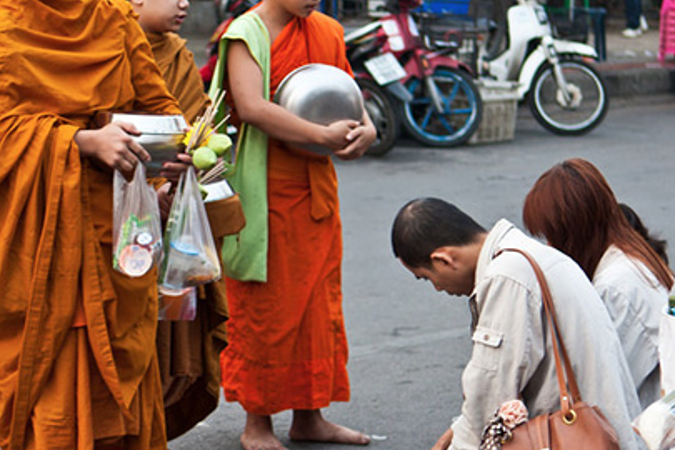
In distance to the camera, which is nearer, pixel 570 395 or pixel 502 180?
pixel 570 395

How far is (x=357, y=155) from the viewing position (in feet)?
15.0

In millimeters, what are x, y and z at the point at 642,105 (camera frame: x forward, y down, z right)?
(13305, -1039, 2651)

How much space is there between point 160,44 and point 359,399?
4.79 feet

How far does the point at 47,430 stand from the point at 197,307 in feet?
2.65

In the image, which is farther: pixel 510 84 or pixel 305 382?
pixel 510 84

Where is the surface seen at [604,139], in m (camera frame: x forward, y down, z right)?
(11.20, -0.63, 1.95)

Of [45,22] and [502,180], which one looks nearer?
[45,22]

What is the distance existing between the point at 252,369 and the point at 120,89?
109 centimetres

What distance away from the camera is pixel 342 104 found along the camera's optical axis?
4498 mm

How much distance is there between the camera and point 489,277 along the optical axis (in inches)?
136

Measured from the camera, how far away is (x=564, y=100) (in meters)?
11.3

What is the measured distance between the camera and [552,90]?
1146 cm

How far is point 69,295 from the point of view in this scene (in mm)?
3738

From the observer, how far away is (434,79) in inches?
415

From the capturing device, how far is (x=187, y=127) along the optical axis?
4.00m

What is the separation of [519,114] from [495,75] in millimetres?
919

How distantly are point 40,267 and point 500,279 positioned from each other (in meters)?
1.14

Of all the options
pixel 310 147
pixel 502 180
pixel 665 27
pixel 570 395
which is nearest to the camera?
pixel 570 395

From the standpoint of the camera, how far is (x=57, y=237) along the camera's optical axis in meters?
3.75

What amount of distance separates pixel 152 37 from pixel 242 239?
664 millimetres

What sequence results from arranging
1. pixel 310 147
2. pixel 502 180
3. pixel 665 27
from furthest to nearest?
1. pixel 665 27
2. pixel 502 180
3. pixel 310 147

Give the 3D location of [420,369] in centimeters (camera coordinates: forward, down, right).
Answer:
(547, 52, 30)
